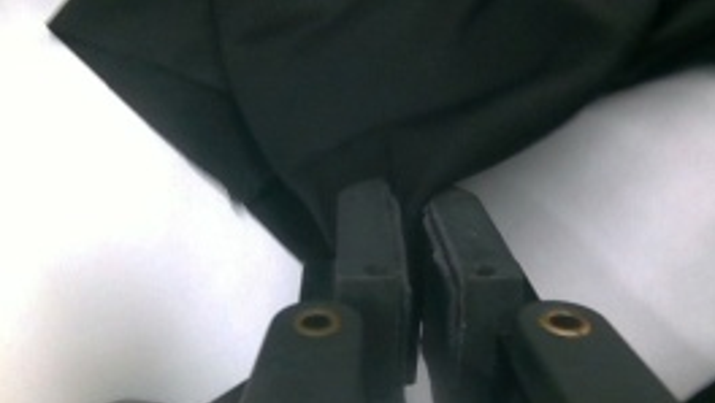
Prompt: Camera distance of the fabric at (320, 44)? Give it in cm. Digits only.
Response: 17.0

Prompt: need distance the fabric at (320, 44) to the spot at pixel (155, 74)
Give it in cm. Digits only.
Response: 5.0

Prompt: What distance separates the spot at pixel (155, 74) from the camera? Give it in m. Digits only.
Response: 0.174

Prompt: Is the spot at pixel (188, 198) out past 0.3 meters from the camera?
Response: No.

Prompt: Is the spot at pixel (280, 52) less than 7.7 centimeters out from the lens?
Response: No.

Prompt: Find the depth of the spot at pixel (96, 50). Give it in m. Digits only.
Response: 0.181

